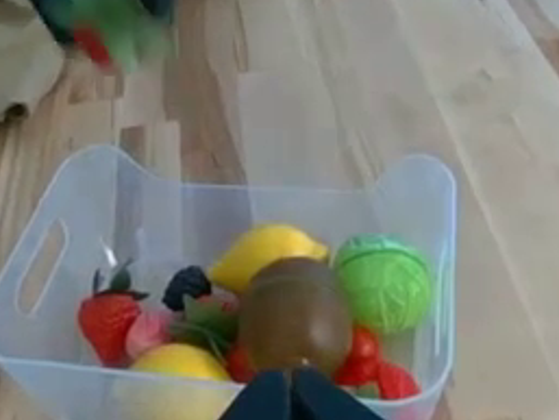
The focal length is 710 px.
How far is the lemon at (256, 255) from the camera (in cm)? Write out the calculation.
Physical span: about 5.6 cm
Edge pixels: (210, 273), (309, 236)
Span in pixels = sqrt((309 - 210)^2 + (273 - 236)^2) = 106 px
Distance from the camera = focal length * physical span / span in pixels = 710 * 5.6 / 106 = 37.5 cm
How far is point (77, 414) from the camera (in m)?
0.321
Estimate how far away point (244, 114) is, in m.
0.512
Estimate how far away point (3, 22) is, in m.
0.638
